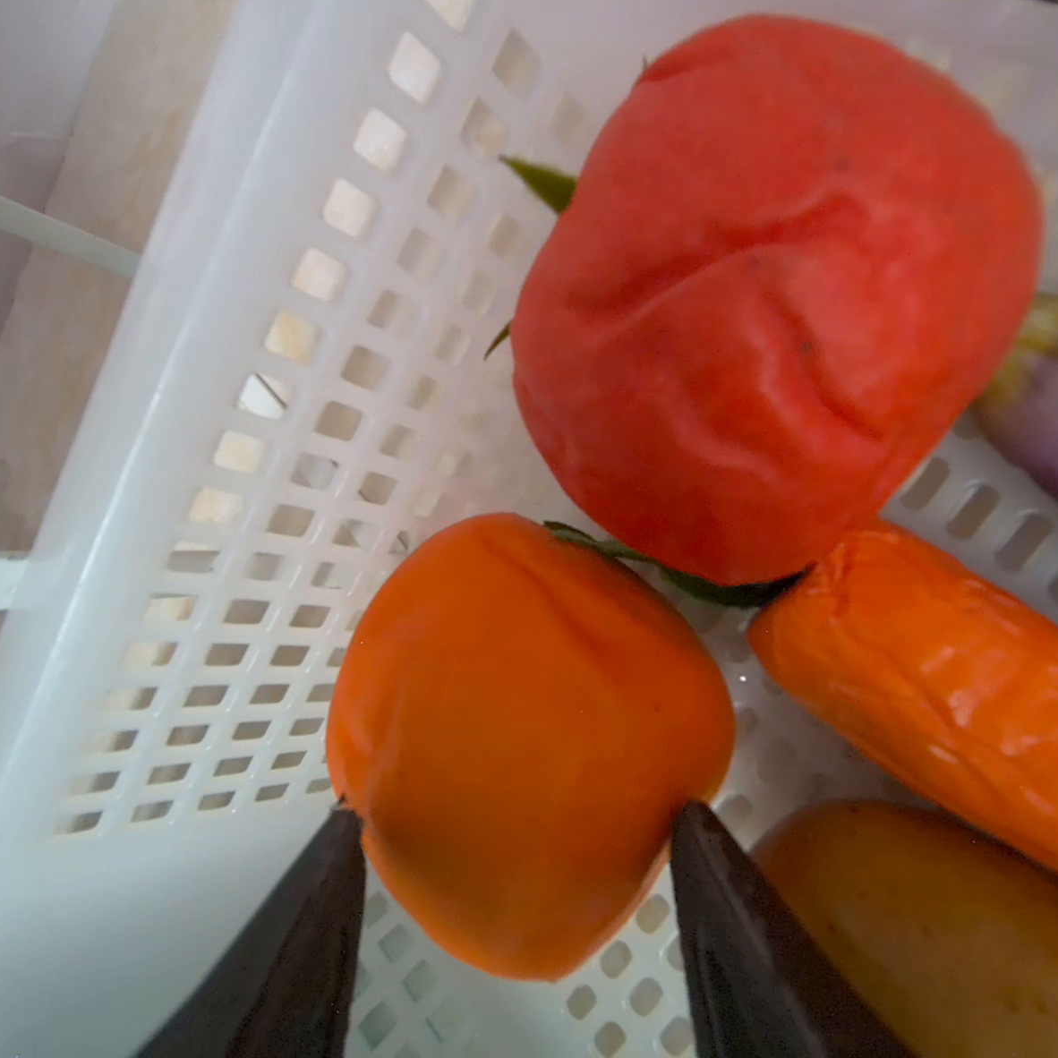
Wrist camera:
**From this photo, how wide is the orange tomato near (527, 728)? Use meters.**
0.057 m

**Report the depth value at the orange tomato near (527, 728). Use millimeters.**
85 mm

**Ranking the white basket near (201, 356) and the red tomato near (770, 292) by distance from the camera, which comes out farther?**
the white basket

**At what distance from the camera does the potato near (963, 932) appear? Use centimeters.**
8.1 cm

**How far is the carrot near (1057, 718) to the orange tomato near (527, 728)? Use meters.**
0.071 m

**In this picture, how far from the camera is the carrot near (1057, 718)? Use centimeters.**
8.1 cm

